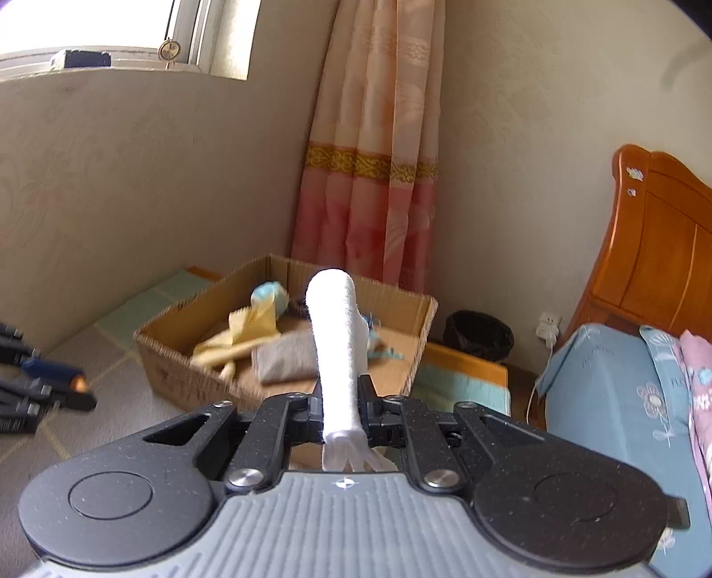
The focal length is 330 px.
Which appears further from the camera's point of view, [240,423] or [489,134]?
[489,134]

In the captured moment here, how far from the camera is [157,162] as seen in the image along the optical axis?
0.42 m

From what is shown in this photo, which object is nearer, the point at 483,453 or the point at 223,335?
the point at 483,453

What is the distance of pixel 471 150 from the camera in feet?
3.18

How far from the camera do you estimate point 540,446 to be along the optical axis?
0.06m

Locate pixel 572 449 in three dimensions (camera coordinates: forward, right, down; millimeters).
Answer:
(57, 51, 33)

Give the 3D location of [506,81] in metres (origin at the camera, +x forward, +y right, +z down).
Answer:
(0.814, 0.536, -0.742)

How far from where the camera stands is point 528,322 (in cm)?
112.4

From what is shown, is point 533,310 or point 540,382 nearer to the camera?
point 540,382

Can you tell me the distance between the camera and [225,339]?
1.162 feet

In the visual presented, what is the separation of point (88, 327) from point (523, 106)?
1263mm

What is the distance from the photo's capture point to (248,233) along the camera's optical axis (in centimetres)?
71.6

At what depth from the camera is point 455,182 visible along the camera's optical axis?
1.04 meters

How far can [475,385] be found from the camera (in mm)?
387

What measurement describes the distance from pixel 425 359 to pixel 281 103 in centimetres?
61.6

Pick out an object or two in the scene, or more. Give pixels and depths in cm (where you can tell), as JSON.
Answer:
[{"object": "box", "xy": [187, 374], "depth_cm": 26.0}, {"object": "rolled white cloth", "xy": [338, 338], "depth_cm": 13.4}, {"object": "black bin", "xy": [479, 336]}, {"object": "curtain", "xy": [370, 178], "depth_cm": 76.1}]

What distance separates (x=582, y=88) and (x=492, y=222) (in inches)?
24.34

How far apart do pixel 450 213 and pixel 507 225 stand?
206mm
